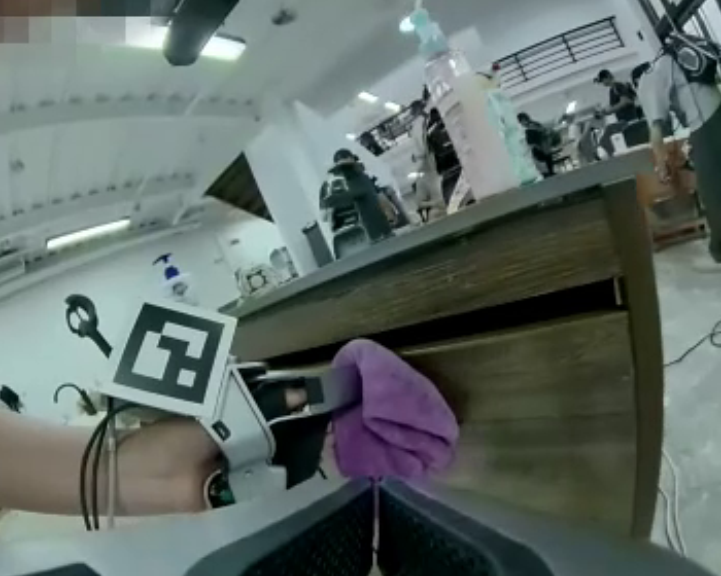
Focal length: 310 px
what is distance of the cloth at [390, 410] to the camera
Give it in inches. 8.5
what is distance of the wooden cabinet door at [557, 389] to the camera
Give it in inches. 7.4
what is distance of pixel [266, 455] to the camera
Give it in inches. 6.4
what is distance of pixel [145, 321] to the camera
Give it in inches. 6.2
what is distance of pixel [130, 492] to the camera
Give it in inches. 5.5
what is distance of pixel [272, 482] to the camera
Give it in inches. 6.6
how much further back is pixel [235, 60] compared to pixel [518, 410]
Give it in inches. 90.4
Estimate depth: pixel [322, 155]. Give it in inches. 138.1
